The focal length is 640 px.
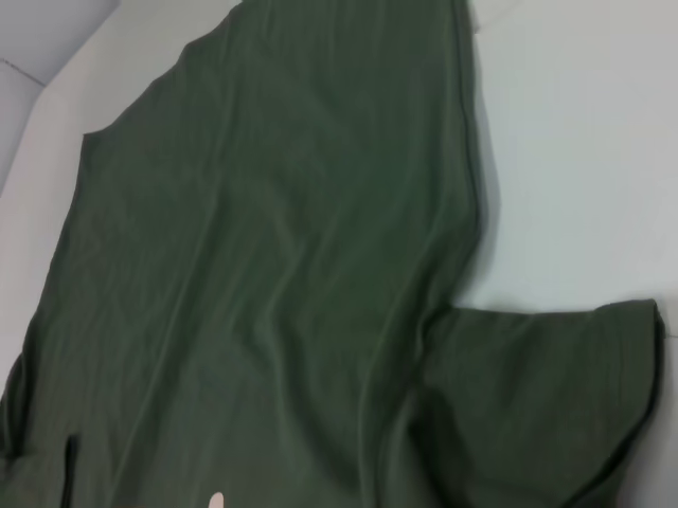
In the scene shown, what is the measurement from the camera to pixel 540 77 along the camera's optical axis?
1.034 ft

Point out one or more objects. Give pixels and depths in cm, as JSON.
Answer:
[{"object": "shirt", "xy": [266, 266], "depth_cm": 40.8}]

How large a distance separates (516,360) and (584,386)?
0.096 feet

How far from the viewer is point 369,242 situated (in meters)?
0.35

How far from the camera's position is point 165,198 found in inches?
22.41

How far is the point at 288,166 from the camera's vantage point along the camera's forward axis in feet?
1.46

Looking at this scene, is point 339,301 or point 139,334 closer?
point 339,301

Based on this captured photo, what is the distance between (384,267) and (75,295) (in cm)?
39.9

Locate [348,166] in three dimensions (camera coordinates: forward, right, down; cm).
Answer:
(39.4, 0.2, -5.5)

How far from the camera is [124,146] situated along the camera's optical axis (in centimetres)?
70.8

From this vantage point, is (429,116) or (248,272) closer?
(429,116)

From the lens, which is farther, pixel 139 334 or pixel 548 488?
pixel 139 334

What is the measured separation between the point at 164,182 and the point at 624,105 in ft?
1.38

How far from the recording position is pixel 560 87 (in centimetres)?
30.3

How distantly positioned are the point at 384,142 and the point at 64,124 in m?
0.71

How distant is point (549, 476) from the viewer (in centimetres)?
22.8

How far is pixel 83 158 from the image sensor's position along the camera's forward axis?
2.558 feet

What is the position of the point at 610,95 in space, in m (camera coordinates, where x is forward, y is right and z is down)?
(0.281, 0.115, -0.070)
